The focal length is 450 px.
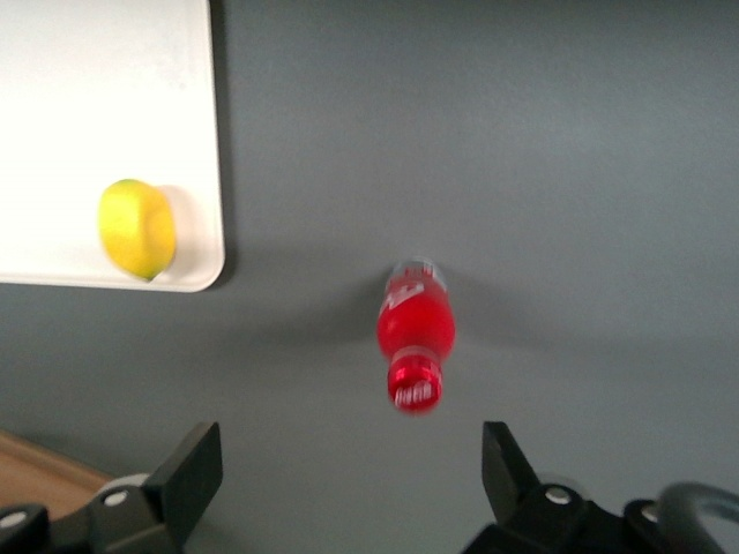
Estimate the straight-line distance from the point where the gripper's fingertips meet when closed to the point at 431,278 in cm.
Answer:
18.7

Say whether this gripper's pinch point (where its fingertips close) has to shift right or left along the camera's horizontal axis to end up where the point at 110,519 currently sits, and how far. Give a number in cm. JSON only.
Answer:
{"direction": "left", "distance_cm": 4.5}

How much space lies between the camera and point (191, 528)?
0.396ft

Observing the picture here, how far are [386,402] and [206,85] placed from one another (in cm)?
30.8

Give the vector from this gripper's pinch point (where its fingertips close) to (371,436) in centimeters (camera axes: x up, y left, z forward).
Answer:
(-9.7, -0.6, 26.3)

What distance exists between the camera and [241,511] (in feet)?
1.472

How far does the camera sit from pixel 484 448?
0.130 metres

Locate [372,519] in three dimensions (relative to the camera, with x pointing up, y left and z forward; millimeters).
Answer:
(-242, 2, 440)

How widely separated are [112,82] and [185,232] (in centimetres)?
13.1

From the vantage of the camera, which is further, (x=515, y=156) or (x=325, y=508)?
(x=325, y=508)

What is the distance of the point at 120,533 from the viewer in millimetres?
84

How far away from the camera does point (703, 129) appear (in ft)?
1.103

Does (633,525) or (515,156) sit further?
(515,156)

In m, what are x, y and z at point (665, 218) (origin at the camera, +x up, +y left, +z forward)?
(0.047, -0.233, 0.353)

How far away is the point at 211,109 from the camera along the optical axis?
1.159 ft

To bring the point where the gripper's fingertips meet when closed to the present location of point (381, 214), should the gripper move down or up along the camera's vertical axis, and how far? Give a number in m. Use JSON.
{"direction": "up", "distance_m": 0.106}

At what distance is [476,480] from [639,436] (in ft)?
0.502

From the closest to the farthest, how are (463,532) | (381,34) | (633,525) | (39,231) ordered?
(633,525), (381,34), (39,231), (463,532)

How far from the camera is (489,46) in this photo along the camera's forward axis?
1.091 feet

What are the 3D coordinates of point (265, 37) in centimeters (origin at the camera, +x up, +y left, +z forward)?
(18.5, 8.4, 34.0)

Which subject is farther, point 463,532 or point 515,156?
point 463,532

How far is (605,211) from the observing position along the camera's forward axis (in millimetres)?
355

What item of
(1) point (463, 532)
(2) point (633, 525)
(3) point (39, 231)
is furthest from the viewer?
(1) point (463, 532)

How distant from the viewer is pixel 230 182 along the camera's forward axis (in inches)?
14.50

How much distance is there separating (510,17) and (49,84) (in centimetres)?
36.8

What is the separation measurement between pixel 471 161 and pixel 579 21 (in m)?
0.125

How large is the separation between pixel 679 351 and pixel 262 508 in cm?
41.7
